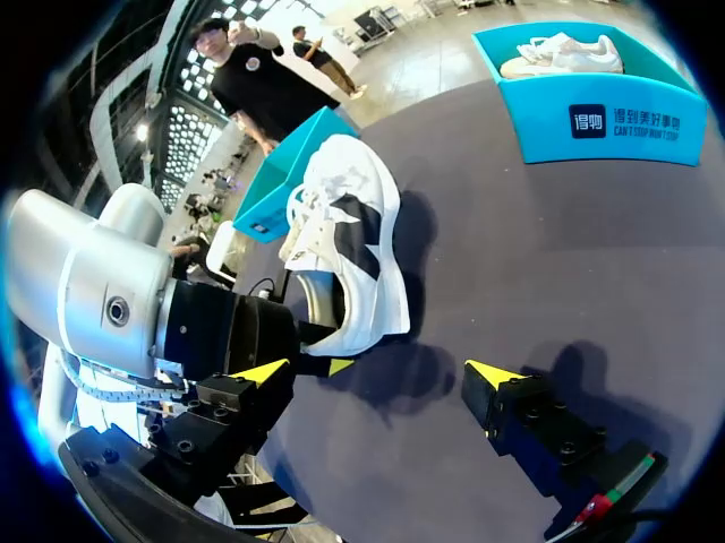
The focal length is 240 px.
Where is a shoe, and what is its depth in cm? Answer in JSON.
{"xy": [343, 208], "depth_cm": 24.9}
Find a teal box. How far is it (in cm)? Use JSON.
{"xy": [261, 217], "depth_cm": 57.1}
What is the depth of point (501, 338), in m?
0.233
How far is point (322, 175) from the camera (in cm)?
25.4
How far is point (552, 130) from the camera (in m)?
0.250
